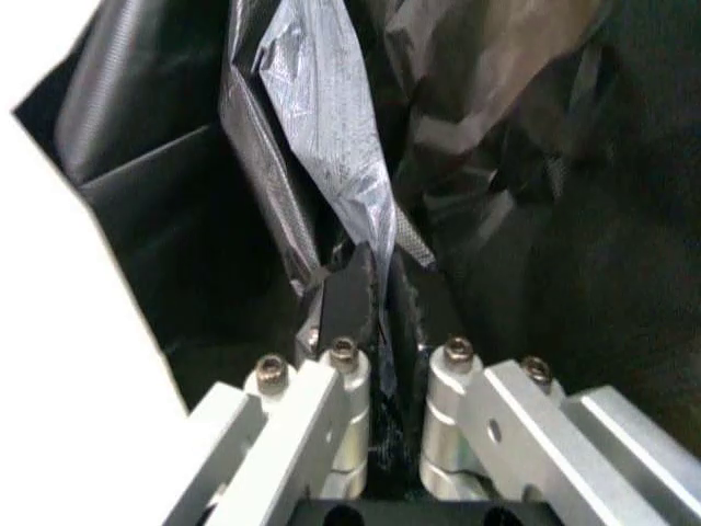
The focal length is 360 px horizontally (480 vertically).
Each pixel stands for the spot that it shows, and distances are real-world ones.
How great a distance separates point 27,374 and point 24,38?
109mm

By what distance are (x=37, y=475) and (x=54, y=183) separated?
3.97 inches

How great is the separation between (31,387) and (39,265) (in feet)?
0.14

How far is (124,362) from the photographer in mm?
182

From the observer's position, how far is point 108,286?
6.93 inches

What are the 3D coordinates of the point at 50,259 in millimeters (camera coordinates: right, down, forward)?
(-136, -2, 160)

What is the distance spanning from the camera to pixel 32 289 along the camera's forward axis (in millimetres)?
156

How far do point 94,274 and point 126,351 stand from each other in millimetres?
33

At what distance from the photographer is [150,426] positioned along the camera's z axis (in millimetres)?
193

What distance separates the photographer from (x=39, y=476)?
16.3cm

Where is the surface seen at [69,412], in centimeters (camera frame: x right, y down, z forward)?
(-13.4, 5.3, 16.9)

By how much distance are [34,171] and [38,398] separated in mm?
77

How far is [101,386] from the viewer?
0.579 feet

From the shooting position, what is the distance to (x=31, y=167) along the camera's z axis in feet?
0.50

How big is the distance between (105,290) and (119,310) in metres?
0.01

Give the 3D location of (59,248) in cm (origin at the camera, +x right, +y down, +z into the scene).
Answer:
(-13.3, -0.6, 16.2)

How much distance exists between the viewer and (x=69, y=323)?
16.6 cm

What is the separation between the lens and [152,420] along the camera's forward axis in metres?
0.19
